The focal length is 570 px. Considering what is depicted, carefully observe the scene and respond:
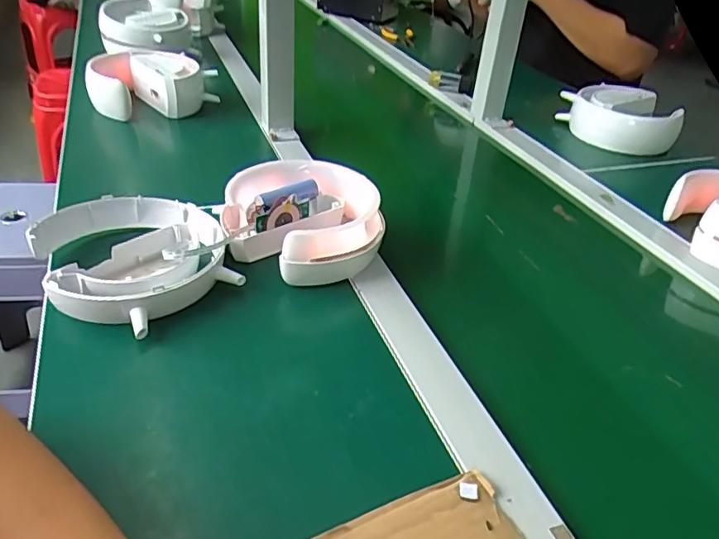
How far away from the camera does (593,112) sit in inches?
34.63

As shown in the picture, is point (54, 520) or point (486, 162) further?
point (486, 162)

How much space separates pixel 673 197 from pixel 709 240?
0.075m

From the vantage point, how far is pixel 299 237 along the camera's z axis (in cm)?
46.3

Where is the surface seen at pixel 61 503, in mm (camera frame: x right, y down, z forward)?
(-133, 105, 253)

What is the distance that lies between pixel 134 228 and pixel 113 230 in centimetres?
1.9

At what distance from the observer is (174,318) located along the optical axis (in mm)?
449

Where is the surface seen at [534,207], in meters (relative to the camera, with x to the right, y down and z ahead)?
(0.264, -0.094, 0.851)

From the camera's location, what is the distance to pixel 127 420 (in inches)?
14.61

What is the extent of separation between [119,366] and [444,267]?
732mm

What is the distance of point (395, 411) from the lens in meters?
0.383

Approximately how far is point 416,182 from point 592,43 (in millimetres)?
525

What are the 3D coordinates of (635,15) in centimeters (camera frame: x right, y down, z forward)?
(55.4, -51.0, 113.3)

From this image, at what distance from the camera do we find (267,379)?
1.319ft

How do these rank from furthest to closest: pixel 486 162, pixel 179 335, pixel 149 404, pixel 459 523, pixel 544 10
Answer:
pixel 544 10, pixel 486 162, pixel 179 335, pixel 149 404, pixel 459 523

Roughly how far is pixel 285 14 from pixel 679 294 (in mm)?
558

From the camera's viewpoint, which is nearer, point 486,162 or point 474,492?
point 474,492

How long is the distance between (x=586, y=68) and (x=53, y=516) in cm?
126.0

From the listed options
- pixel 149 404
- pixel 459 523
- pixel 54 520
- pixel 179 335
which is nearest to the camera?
pixel 54 520

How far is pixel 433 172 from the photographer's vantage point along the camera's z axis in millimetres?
1465

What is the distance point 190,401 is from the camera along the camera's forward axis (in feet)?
1.259

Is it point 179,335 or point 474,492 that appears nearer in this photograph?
point 474,492

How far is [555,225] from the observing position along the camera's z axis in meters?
0.810
